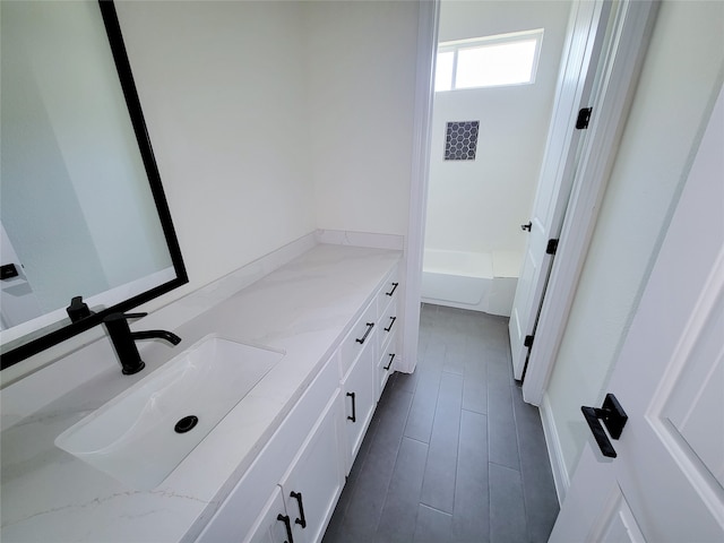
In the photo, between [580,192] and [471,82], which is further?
[471,82]

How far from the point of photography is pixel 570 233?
1.34 m

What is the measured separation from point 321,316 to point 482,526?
1108 mm

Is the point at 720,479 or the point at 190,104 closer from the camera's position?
the point at 720,479

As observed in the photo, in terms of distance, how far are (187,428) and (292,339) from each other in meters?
0.36

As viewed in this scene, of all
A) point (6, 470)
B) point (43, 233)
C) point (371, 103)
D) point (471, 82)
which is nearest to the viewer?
point (6, 470)

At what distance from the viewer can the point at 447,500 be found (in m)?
1.29

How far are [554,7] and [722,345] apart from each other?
10.5 ft

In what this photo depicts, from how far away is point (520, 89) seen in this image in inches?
105

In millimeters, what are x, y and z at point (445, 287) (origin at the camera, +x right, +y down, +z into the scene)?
(805, 159, 2809)

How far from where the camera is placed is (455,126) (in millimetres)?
2955

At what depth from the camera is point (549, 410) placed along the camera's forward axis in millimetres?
1607

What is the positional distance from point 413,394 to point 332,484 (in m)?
0.86

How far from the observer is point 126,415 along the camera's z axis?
0.76 metres

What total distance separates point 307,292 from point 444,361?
1357 millimetres

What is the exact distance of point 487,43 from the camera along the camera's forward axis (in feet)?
8.76

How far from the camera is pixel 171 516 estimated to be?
1.61 feet

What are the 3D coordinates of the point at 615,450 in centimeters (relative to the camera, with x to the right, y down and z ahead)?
(53, 37, 60)

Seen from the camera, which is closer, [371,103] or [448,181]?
[371,103]

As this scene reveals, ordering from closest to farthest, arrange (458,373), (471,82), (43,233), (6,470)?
(6,470) → (43,233) → (458,373) → (471,82)

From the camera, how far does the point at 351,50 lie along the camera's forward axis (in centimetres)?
145

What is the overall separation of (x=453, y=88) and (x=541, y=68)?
2.45 ft

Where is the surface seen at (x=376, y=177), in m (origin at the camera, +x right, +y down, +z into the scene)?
(0.08, -0.53, 1.63)
